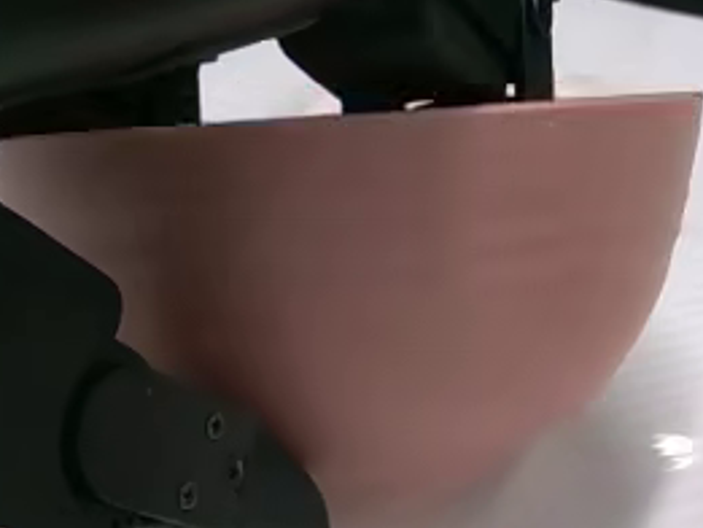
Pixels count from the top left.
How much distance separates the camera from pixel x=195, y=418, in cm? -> It's 11.7 centimeters away.
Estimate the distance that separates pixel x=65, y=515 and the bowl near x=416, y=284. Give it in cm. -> About 4.3 centimeters.
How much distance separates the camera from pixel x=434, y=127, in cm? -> I'd say 10.8 centimeters.
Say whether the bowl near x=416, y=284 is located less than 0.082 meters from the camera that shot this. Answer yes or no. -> no
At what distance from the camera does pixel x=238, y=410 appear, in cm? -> I'd say 12.3 centimeters.
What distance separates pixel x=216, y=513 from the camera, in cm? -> Close to 12.0 centimeters.
